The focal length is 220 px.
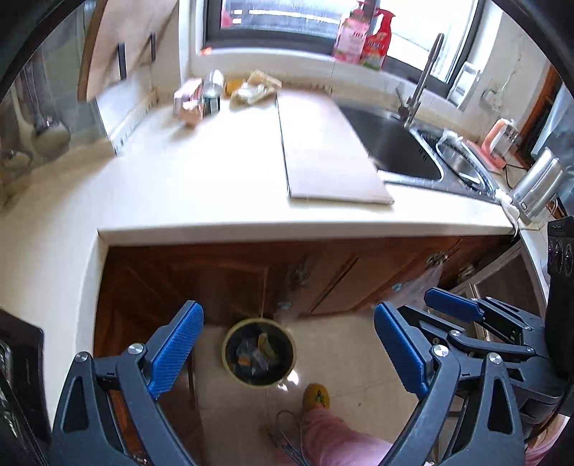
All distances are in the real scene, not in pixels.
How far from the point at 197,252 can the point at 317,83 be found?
635mm

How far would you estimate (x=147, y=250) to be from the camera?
31.1 cm

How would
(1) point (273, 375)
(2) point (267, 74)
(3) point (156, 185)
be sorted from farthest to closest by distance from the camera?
1. (1) point (273, 375)
2. (2) point (267, 74)
3. (3) point (156, 185)

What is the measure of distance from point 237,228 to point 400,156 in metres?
0.640

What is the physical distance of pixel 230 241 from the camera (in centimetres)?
28.9

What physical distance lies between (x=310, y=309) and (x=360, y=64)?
3.011 ft

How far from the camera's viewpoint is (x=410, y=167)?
23.45 inches

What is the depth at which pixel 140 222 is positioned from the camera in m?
0.245

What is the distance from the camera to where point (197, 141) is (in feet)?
1.145

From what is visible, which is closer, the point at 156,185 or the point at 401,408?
the point at 156,185

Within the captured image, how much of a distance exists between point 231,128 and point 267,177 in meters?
0.168

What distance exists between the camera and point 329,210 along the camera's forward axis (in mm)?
293

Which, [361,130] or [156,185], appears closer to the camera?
[156,185]

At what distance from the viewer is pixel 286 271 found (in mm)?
400

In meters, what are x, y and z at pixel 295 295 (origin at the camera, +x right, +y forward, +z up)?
(0.023, 0.523, -0.128)

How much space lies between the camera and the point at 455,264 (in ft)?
2.086

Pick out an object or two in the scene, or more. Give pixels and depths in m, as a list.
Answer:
- pale cutting board [323,151]: 0.360 m
- white countertop [215,179]: 0.299 m
- round bin [259,353]: 0.806 m
- dark sink [391,140]: 0.638 m

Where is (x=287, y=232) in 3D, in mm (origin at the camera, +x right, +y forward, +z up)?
(2, 289, 14)
